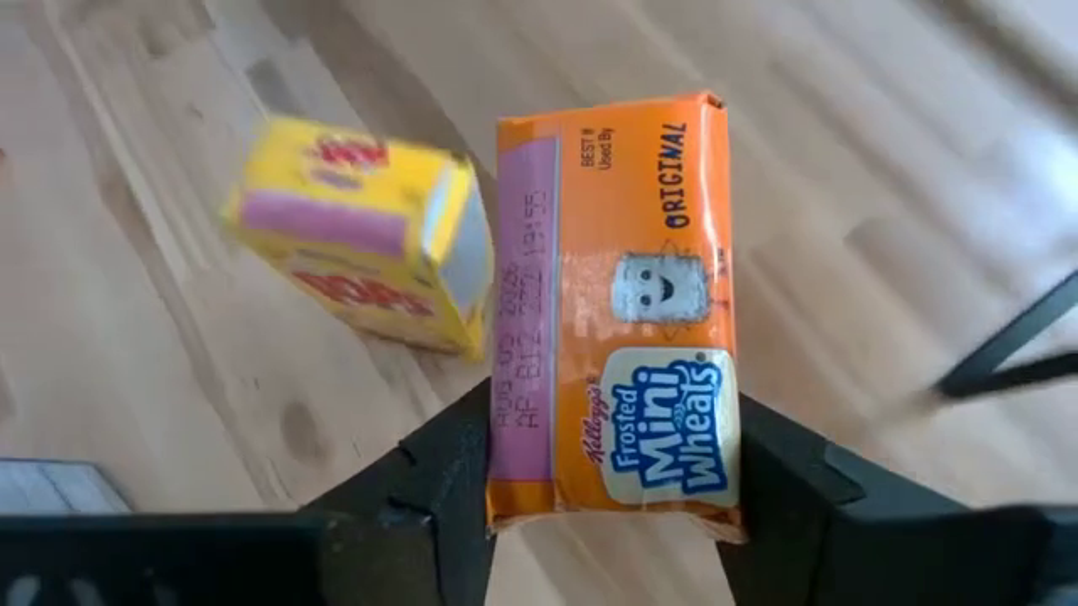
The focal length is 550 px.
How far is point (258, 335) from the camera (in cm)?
28.5
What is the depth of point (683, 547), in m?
0.248
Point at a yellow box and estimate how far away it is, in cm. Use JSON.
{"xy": [354, 209], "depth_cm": 16.3}
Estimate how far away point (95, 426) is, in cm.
27.2
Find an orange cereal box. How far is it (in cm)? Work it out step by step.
Position in the image: (615, 426)
Endpoints: (599, 109), (615, 511)
Size in pixels = √((615 − 599)² + (511 − 109)²) = 402 px
Real size ≈ 6.3 cm
Depth = focal length × real size ÷ size in pixels = 550 × 6.3 ÷ 402 = 8.6 cm
